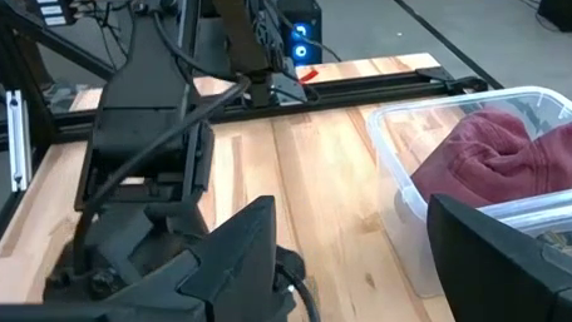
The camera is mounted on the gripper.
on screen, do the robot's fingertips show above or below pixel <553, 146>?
below
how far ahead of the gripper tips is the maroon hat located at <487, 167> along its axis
27 cm
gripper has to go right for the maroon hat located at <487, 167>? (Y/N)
Y
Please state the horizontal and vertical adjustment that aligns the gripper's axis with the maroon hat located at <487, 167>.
right by 15 cm; down by 10 cm
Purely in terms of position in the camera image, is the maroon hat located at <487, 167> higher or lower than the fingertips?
higher
